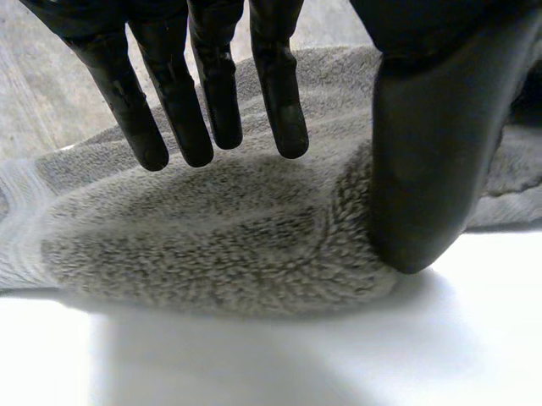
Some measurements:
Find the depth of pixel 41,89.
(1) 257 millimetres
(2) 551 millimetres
2
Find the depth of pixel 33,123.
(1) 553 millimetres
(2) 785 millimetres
1
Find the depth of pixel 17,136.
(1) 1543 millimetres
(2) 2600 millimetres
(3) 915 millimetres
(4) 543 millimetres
4
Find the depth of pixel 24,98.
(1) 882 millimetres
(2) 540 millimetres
2
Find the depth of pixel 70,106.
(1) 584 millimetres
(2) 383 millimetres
1
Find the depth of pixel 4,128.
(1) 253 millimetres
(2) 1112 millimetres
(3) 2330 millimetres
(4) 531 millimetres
4
